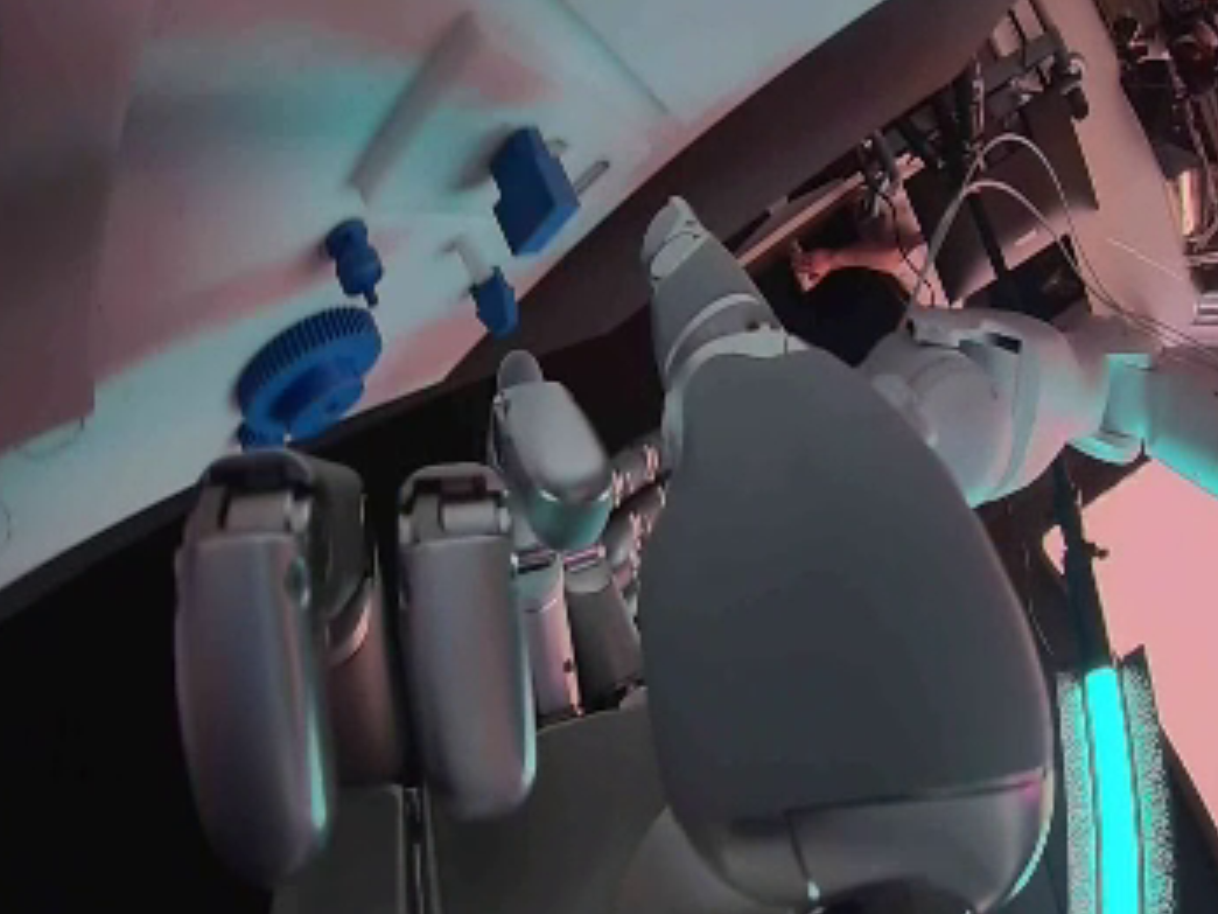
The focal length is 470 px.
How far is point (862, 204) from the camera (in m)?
1.447
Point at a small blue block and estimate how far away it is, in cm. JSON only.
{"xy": [537, 194], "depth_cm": 12.2}
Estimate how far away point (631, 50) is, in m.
0.121
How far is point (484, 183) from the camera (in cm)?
13.7
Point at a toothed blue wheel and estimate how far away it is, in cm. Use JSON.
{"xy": [309, 376], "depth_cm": 14.6}
